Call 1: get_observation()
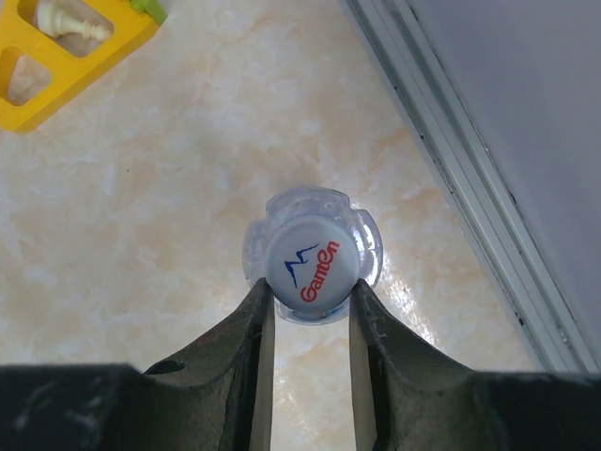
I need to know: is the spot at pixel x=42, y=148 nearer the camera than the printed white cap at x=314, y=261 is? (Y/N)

N

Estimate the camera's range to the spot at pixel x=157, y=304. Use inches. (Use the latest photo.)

12.4 inches

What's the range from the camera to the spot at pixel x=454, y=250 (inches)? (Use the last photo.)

12.5 inches

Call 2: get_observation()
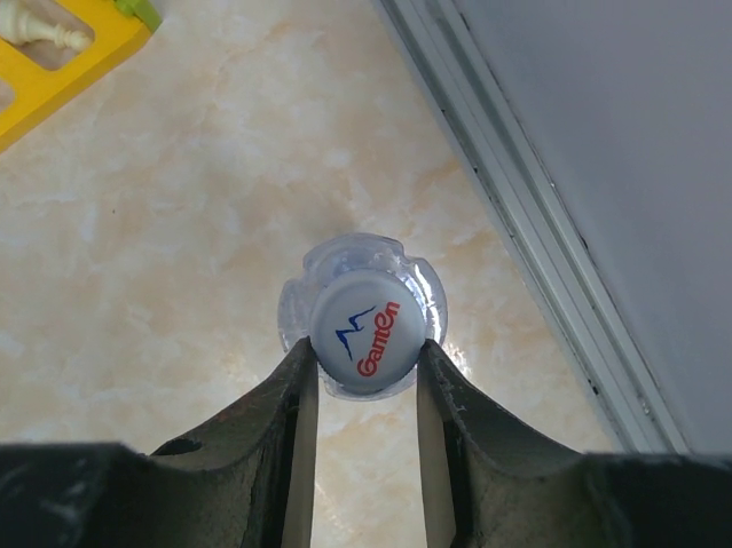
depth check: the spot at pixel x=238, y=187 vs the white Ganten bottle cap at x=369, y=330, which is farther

the spot at pixel x=238, y=187

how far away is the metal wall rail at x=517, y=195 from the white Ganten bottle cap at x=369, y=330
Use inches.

9.0 inches

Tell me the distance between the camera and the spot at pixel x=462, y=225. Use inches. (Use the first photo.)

12.5 inches

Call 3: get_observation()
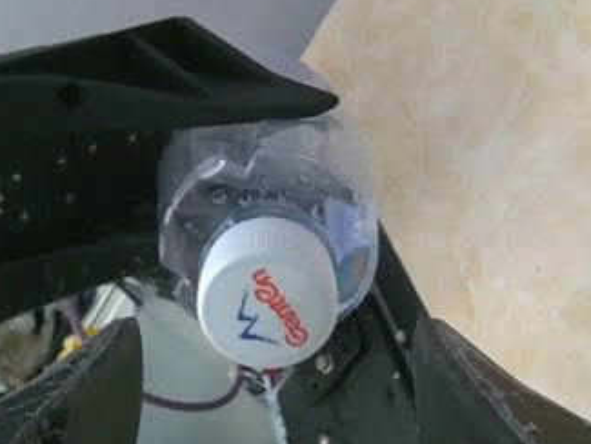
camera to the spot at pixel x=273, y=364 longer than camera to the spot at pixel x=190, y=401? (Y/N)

N

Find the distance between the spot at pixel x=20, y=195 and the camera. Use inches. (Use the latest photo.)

10.2 inches

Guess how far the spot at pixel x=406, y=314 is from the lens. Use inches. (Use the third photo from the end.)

12.6 inches

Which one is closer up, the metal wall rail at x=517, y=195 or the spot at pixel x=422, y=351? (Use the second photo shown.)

the spot at pixel x=422, y=351

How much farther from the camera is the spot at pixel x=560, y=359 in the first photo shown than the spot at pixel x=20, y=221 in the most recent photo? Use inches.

2.6 inches

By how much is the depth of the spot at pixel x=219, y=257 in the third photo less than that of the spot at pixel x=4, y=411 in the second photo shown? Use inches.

4.9 inches

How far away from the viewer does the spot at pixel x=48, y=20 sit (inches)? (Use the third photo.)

30.1 inches

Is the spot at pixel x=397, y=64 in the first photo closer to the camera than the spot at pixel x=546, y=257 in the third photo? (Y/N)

Y

